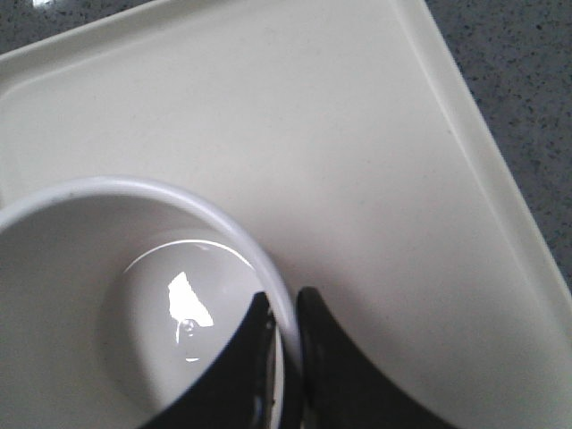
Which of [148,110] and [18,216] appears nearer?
[18,216]

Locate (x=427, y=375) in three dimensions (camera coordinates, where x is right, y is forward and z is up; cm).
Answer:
(5.7, 18.0, -7.0)

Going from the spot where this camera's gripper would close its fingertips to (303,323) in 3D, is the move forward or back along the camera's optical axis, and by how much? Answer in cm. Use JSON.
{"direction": "back", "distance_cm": 2.1}

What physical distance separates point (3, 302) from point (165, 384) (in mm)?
67

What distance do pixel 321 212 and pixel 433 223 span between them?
4.9 centimetres

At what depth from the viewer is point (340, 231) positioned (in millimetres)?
190

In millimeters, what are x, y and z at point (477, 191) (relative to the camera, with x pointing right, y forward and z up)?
(82, 192, 6)

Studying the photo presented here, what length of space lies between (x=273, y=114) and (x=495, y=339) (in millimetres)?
135

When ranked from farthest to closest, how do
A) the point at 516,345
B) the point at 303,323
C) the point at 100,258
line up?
the point at 516,345
the point at 100,258
the point at 303,323

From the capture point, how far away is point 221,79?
202 millimetres

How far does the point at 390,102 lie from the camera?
0.199m

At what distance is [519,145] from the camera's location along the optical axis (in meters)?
0.196

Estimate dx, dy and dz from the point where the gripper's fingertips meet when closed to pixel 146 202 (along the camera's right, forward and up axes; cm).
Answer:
(-3.9, 0.2, 3.3)

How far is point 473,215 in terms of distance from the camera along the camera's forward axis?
7.49 inches

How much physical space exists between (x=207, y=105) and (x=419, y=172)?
0.328 ft

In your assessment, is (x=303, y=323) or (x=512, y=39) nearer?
(x=303, y=323)

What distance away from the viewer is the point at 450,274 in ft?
0.612

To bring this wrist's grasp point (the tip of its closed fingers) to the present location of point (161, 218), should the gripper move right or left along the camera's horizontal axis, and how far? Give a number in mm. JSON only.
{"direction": "left", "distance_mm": 42}

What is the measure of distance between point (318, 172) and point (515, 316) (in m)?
0.102

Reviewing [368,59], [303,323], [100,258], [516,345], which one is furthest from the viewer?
[368,59]

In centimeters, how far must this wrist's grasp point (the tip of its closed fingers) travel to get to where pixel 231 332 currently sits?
6.0

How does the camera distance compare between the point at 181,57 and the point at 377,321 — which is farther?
the point at 181,57

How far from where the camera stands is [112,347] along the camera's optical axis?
0.158 m

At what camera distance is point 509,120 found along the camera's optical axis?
0.649ft

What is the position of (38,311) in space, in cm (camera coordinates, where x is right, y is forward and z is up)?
(-7.5, 13.3, -3.2)

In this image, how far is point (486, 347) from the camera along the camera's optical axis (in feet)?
0.597

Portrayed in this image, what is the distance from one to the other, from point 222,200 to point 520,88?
5.67 inches
